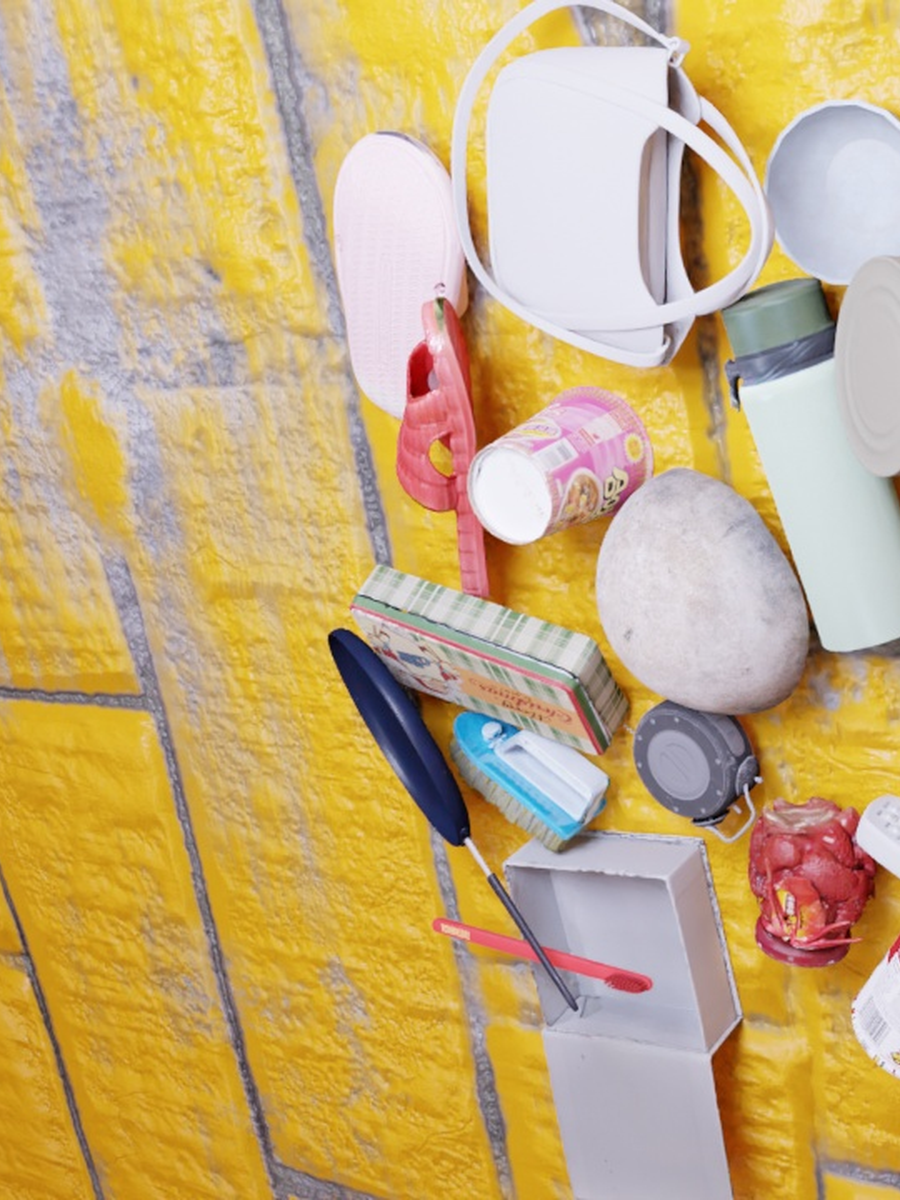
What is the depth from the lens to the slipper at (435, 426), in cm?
108.3
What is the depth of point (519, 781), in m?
1.174
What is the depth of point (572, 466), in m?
1.005
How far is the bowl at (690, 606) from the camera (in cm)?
102.7
